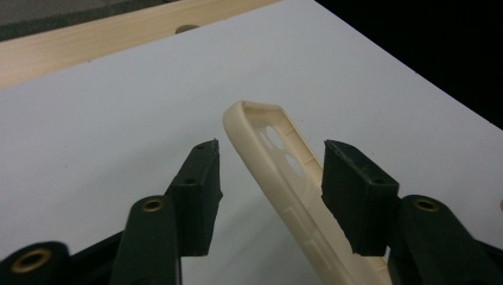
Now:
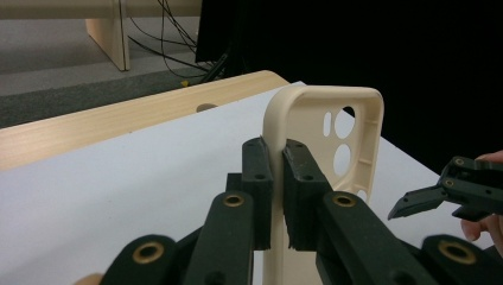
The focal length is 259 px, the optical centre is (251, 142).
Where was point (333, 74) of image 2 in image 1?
out of view
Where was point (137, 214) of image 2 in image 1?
[99, 162]
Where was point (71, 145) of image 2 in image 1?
[16, 80]
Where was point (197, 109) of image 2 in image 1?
[176, 32]
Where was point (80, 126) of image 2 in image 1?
[26, 55]
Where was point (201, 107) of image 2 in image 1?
[180, 29]
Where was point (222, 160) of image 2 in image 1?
[206, 94]
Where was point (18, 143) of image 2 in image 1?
out of view
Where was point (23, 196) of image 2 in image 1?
out of view
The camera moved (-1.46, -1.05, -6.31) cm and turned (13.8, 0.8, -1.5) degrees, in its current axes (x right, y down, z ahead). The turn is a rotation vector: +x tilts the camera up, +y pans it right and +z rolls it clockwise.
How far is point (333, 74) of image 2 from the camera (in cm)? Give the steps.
Match in image 1: out of view, so can't triangulate
Depth ≈ 109.5 cm
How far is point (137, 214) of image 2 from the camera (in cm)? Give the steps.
Match in image 1: (99, 162)
Lens distortion: small
With the camera's turn undone = (99, 162) rotated by (-13.8, -0.8, 1.5) degrees = (85, 223)
Parallax in x = 85 - 137 = -52 px
Pixels from centre = 85 - 251 = -166 px
Depth = (focal length × move right - pixels from centre × move ahead) / parallax = (259 × (-1.46) - (-166) × (-6.31)) / (-52) = (-378.14 - 1047.46) / (-52) = -1425.6 / (-52) = 27.4 cm
